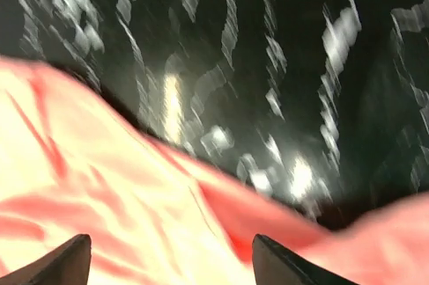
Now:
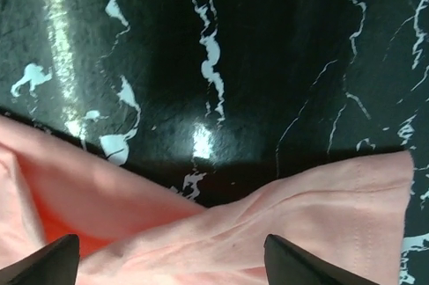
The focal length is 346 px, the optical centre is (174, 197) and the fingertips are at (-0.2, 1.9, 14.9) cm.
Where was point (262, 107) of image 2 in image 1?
[361, 156]
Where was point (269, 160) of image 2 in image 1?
[366, 192]
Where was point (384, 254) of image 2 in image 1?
out of view
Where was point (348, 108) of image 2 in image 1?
[422, 156]
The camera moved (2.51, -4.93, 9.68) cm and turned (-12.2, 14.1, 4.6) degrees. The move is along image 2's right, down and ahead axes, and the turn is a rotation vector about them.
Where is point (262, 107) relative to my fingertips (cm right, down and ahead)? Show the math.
Match in image 1: (361, 156)
Lens distortion: small
Without the rotation = (361, 156) rotated by (12.2, -14.1, -4.6) degrees = (262, 74)
Shift in y = 74 - 107 = -33 px
Pixels from centre = 74 - 197 = -123 px
Depth = (focal length * move down - pixels from centre * move ahead) / shift = (346 * (-4.93) - (-123) * 9.68) / (-33) = (-1705.78 - (-1190.64)) / (-33) = -515.14 / (-33) = 15.6 cm
Right of the camera = (x - centre x) * depth / focal length = (262 - 174) * 15.6 / 346 = 4.0 cm
Down from the camera = (y - centre y) * depth / focal length = (107 - 197) * 15.6 / 346 = -4.1 cm
From the fingertips = (right, down, depth) - fingertips = (4.0, -4.1, 15.6) - (-0.2, 1.9, 14.9) = (4.2, -6.0, 0.7) cm
Would the fingertips close on that exact spot? no
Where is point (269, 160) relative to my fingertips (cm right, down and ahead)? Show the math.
Match in image 1: (366, 192)
Lens distortion: small
Without the rotation = (366, 192) rotated by (12.2, -14.1, -4.6) degrees = (266, 110)
Shift in y = 110 - 160 = -50 px
Pixels from centre = 110 - 197 = -87 px
Depth = (focal length * move down - pixels from centre * move ahead) / shift = (346 * (-4.93) - (-87) * 9.68) / (-50) = (-1705.78 - (-842.16)) / (-50) = -863.62 / (-50) = 17.3 cm
Right of the camera = (x - centre x) * depth / focal length = (269 - 174) * 17.3 / 346 = 4.8 cm
Down from the camera = (y - centre y) * depth / focal length = (160 - 197) * 17.3 / 346 = -1.9 cm
From the fingertips = (right, down, depth) - fingertips = (4.8, -1.9, 17.3) - (-0.2, 1.9, 14.9) = (5.0, -3.8, 2.4) cm
Would the fingertips close on that exact spot? no
